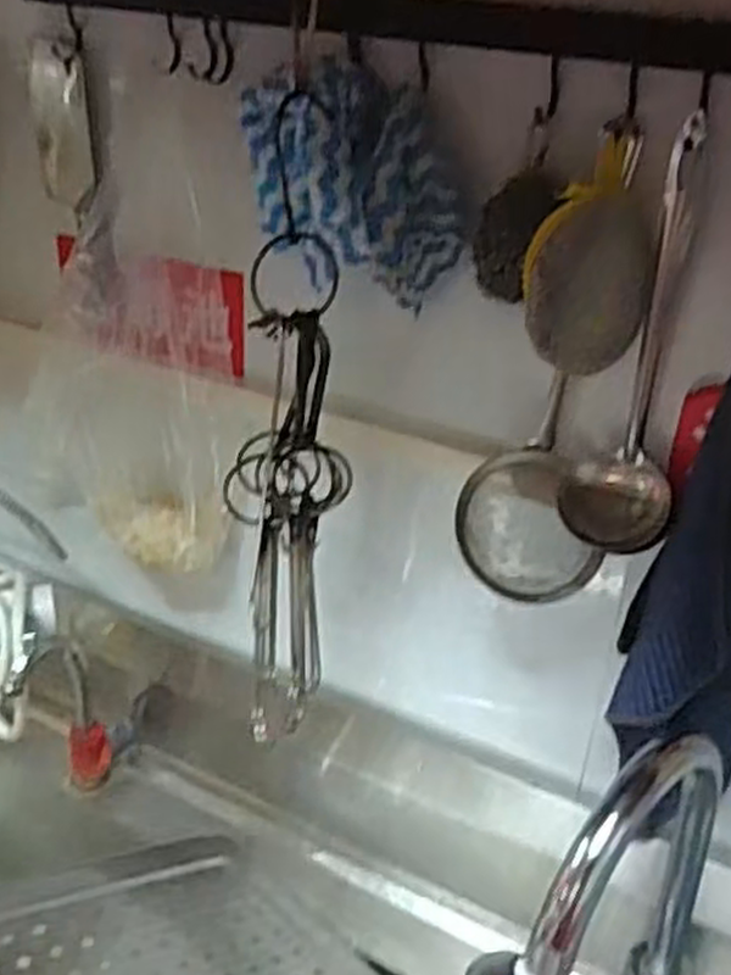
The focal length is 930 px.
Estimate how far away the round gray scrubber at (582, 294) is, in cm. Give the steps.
Edges: (613, 191), (574, 376)
Real size ≈ 11.3 cm
Size in pixels = √((613 − 574)² + (376 − 191)²) = 189 px
Distance = focal length × real size / size in pixels = 930 × 11.3 / 189 = 55.6 cm
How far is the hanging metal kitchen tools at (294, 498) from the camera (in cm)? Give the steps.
Edges: (286, 313), (286, 733)
Real size ≈ 28.5 cm
Size in pixels = 733 − 313 = 420 px
Distance = focal length × real size / size in pixels = 930 × 28.5 / 420 = 63.1 cm
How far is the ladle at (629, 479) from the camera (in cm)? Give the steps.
Edges: (707, 120), (570, 533)
Real size ≈ 25.7 cm
Size in pixels = √((707 − 570)² + (533 − 120)²) = 435 px
Distance = focal length × real size / size in pixels = 930 × 25.7 / 435 = 54.9 cm
